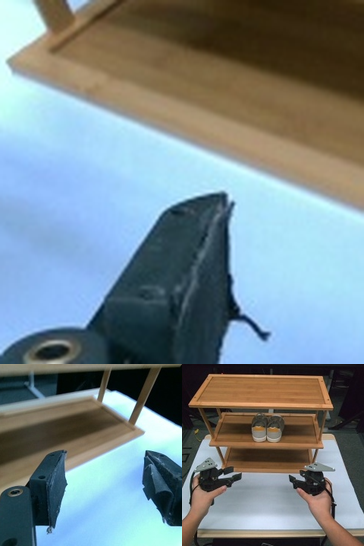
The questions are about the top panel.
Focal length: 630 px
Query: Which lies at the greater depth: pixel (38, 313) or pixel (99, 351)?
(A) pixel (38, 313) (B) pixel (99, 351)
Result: A
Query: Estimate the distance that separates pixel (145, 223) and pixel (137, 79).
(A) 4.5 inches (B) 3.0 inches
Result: A
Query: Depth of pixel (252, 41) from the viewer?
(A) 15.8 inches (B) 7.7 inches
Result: A
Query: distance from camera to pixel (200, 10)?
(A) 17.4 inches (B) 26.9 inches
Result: A
